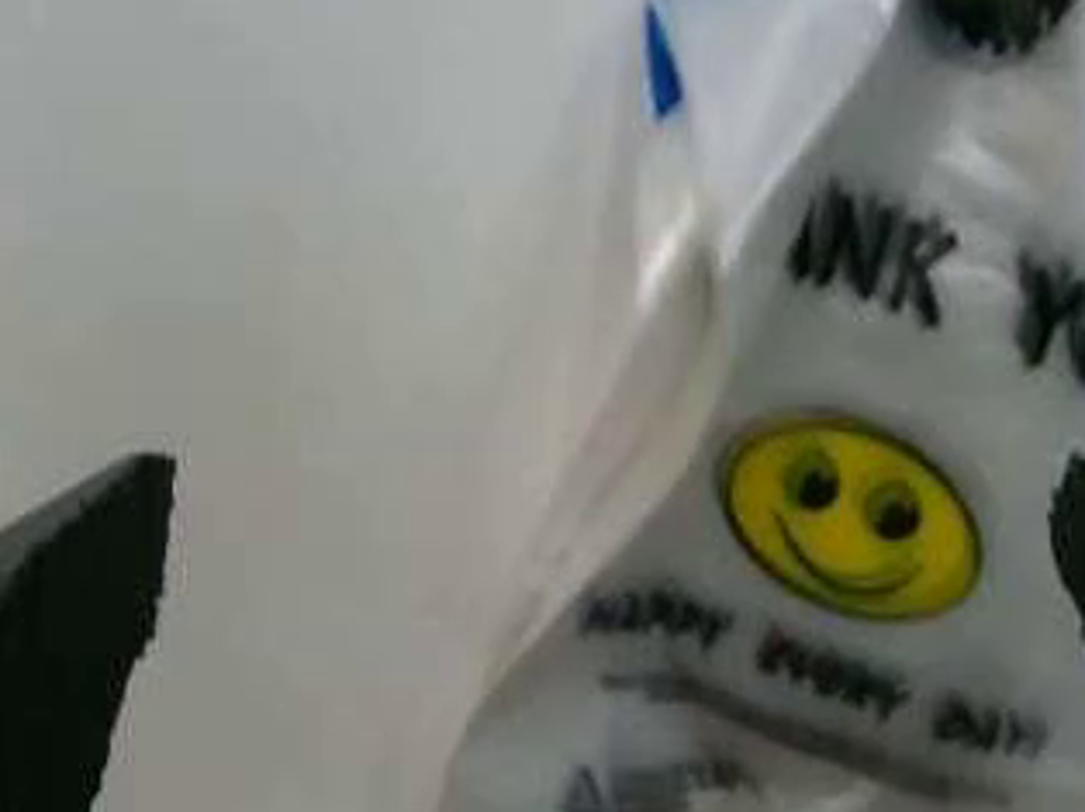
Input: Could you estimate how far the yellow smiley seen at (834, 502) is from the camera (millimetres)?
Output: 486 millimetres
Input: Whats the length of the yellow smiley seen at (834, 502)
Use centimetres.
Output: 11.4 centimetres
